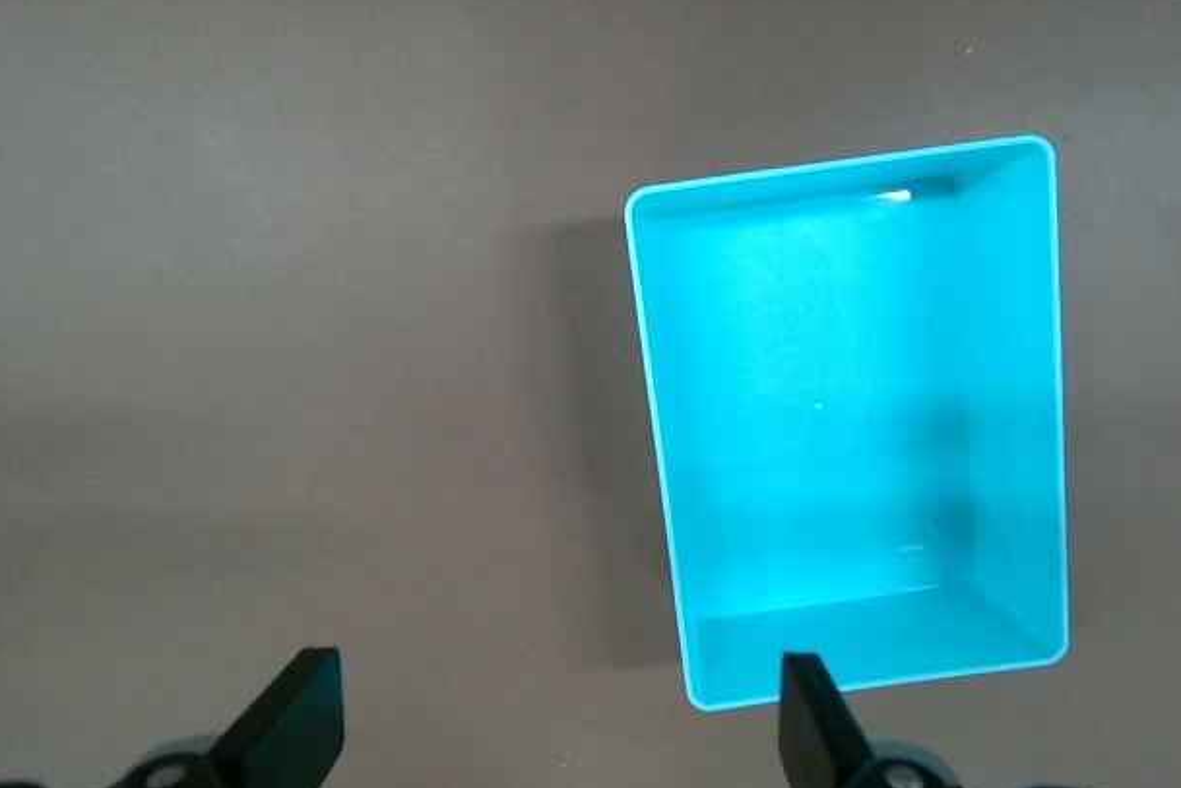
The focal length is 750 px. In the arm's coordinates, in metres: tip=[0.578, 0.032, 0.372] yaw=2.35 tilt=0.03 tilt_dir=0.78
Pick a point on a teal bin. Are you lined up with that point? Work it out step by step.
Teal bin: pixel (846, 416)
Spot straight below the gripper: (596, 405)
Offset right in the picture ~ 0.175 m
Offset up in the picture ~ -0.009 m
Picture right, in the arm's axes = (cos(yaw), sin(yaw)) = (cos(2.35), sin(2.35)) = (-0.703, 0.711)
Picture up, in the arm's axes = (-sin(yaw), cos(yaw)) = (-0.711, -0.703)
Move = offset right * picture right + offset up * picture up = 0.175 * (-0.703, 0.711) + (-0.009) * (-0.711, -0.703) = (-0.117, 0.131) m
Target = tip + move = (0.578, 0.032) + (-0.117, 0.131) = (0.461, 0.163) m
Length of the move = sqrt((-0.117)**2 + 0.131**2) = 0.176 m
Lined up (within 0.02 m)? 0.176 >= 0.02, so no
